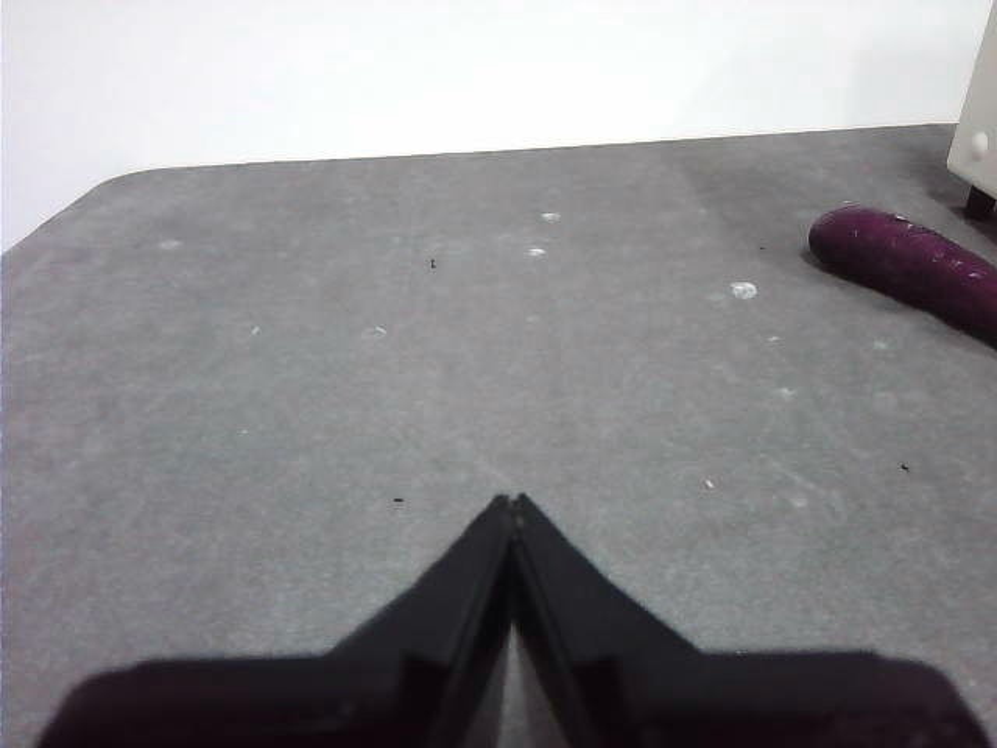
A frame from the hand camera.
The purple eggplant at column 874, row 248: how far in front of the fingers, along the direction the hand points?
approx. 32.0 cm
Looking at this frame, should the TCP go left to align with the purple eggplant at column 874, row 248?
no
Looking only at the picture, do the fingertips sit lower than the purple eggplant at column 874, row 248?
yes
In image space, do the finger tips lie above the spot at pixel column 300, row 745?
yes
